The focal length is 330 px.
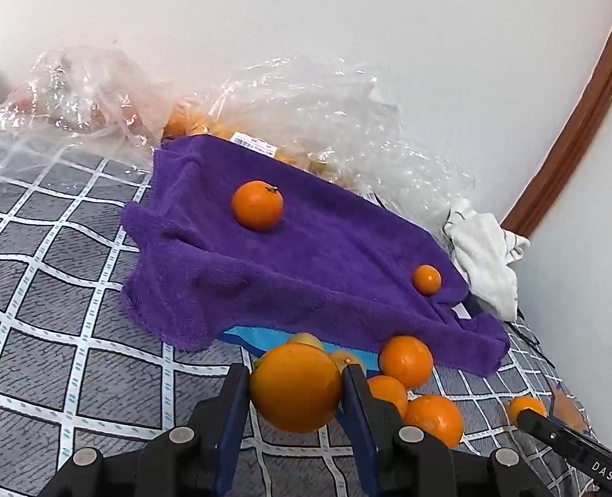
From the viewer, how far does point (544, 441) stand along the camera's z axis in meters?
0.172

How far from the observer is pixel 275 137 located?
42.8 cm

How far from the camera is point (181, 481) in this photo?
2.27 inches

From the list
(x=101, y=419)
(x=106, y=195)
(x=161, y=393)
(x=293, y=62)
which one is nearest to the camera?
(x=101, y=419)

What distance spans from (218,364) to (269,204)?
0.143 metres

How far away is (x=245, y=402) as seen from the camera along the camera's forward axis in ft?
0.319

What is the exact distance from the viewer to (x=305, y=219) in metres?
0.338

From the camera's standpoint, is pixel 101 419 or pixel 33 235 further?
pixel 33 235

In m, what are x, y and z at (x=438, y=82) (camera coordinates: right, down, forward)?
(0.231, -0.297, 0.489)

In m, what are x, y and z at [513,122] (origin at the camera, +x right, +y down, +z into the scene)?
(0.438, -0.282, 0.558)

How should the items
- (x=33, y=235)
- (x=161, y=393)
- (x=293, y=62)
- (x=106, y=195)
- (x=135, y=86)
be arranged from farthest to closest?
(x=293, y=62)
(x=135, y=86)
(x=106, y=195)
(x=33, y=235)
(x=161, y=393)

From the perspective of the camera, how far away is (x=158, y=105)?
31.6cm

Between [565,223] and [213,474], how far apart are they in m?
0.827

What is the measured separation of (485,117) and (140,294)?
2.149 ft

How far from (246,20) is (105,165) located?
30.0 centimetres

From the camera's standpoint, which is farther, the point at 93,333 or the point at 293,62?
the point at 293,62

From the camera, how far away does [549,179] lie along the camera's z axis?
0.612 m

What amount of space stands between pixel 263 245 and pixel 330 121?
28.1 centimetres

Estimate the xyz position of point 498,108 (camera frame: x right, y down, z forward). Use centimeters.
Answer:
(38.6, -29.5, 53.4)

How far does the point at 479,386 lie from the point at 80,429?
12.49 inches

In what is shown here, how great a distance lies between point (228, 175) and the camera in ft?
1.018

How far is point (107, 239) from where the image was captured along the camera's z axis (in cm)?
17.8

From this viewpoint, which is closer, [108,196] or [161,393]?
[161,393]
